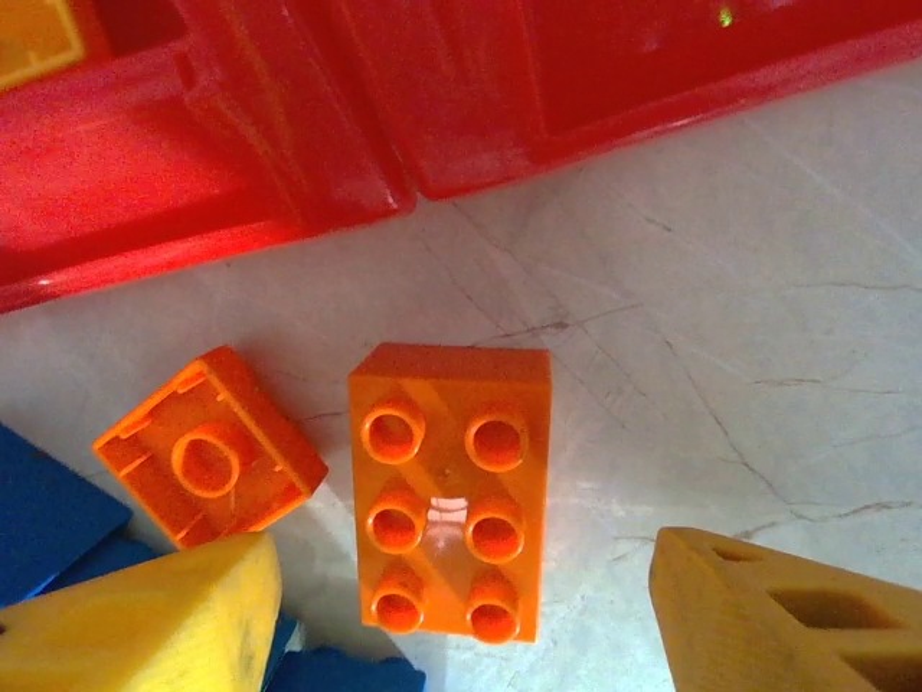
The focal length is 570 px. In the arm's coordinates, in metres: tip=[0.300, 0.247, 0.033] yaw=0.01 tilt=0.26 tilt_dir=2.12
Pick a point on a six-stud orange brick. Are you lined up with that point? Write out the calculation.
Six-stud orange brick: at (450, 492)
Spot straight below the gripper: (463, 560)
Offset right in the image ≈ -0.002 m
Offset up in the image ≈ 0.012 m
Image right, in the arm's axes = (cos(yaw), sin(yaw)) = (cos(0.01), sin(0.01)) = (1.000, 0.010)
Image up, in the arm's axes = (-sin(yaw), cos(yaw)) = (-0.010, 1.000)
Move = offset right · image right + offset up · image up = -0.002 · (1.000, 0.010) + 0.012 · (-0.010, 1.000) = (-0.002, 0.012) m
New position = tip + move = (0.300, 0.247) + (-0.002, 0.012) = (0.298, 0.259) m
Length of the move = √((-0.002)² + 0.012²) = 0.012 m
Lined up (within 0.02 m)? 0.012 < 0.02, so yes
